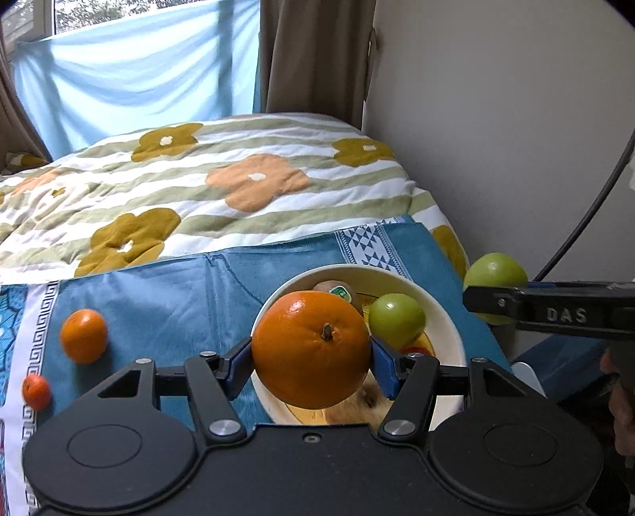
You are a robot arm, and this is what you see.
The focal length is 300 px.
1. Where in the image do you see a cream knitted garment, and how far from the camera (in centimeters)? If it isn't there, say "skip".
skip
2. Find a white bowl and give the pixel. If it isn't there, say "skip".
(x=445, y=320)
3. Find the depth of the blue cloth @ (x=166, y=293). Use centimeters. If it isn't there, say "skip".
30.9 cm
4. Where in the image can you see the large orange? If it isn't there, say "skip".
(x=311, y=349)
